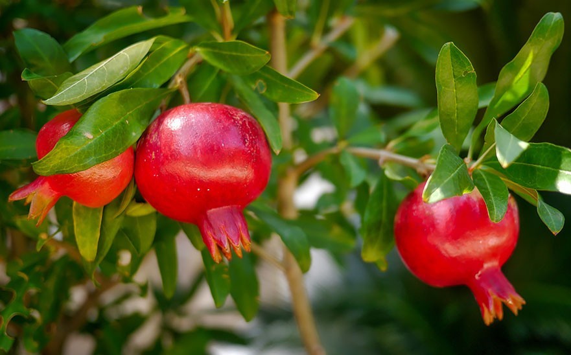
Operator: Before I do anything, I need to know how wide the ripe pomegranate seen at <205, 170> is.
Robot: 74 mm
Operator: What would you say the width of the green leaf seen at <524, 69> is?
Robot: 22 mm
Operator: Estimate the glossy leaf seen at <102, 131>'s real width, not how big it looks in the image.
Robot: 29 mm
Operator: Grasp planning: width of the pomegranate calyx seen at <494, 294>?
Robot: 23 mm
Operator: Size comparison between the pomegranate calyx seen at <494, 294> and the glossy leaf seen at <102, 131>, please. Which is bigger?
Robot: the glossy leaf
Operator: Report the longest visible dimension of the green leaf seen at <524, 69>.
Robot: 96 mm
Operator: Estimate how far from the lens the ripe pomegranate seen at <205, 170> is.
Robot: 422 mm
